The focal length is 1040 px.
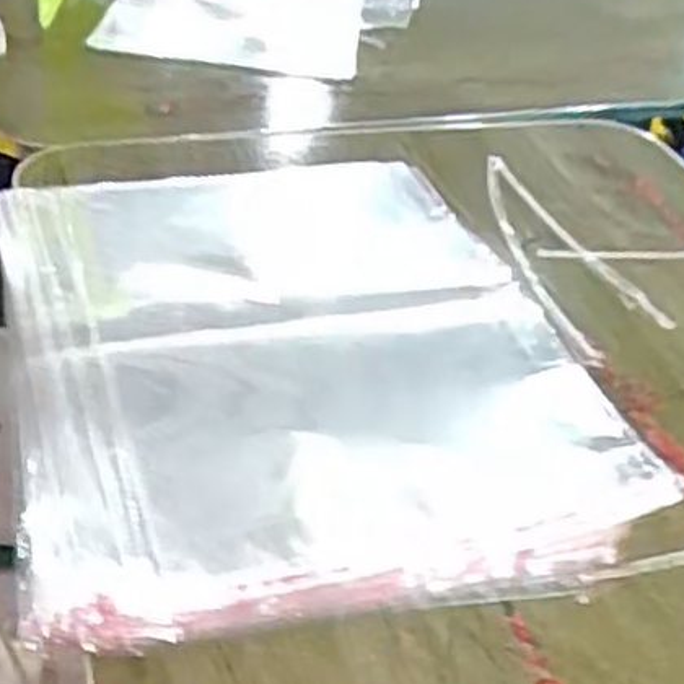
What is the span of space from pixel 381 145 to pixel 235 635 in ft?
1.826

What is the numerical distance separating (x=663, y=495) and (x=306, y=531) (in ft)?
0.703

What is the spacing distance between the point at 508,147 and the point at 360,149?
0.140m

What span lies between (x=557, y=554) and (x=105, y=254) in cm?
37.5

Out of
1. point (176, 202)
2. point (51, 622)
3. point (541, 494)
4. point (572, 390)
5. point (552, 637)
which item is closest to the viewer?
point (51, 622)

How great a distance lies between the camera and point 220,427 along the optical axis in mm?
601

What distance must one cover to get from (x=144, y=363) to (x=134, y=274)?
8.5cm

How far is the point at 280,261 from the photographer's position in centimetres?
74.5

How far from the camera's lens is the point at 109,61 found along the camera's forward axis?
3.322 ft

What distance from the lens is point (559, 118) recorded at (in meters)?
1.038

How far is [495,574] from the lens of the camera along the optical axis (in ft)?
1.839

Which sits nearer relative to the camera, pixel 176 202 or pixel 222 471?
pixel 222 471

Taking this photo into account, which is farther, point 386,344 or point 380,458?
point 386,344

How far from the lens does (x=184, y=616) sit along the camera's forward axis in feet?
1.640

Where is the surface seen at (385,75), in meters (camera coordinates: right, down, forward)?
(0.043, -0.271, 1.078)

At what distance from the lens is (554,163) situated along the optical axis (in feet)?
3.197

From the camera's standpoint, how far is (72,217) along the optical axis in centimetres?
74.7

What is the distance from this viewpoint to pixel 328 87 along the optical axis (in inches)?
39.42

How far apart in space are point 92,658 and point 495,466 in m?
0.256

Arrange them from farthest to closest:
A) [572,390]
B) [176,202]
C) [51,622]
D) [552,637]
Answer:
[176,202]
[572,390]
[552,637]
[51,622]

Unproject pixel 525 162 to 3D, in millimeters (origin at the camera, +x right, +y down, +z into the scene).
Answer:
(166, -163, 965)

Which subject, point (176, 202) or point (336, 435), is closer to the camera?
point (336, 435)

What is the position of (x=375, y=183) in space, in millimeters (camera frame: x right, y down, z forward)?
(27, -132, 879)
